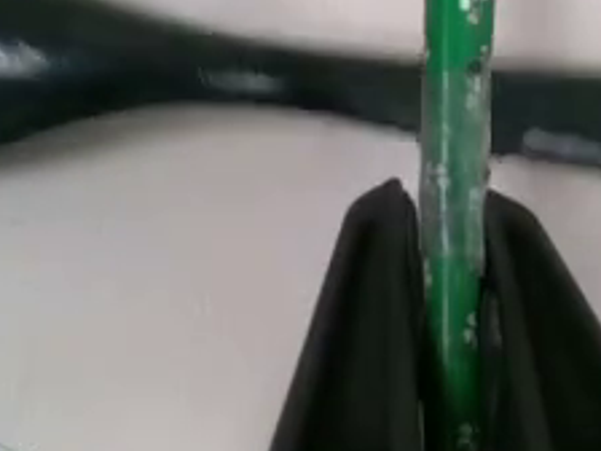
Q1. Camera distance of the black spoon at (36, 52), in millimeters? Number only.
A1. 136

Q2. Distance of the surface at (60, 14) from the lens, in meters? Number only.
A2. 0.138

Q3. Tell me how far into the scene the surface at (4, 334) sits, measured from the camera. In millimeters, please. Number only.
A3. 160

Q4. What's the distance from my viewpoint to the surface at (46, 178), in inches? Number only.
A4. 6.3

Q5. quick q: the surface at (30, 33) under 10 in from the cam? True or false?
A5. true

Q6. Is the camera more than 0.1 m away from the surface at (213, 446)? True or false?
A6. true

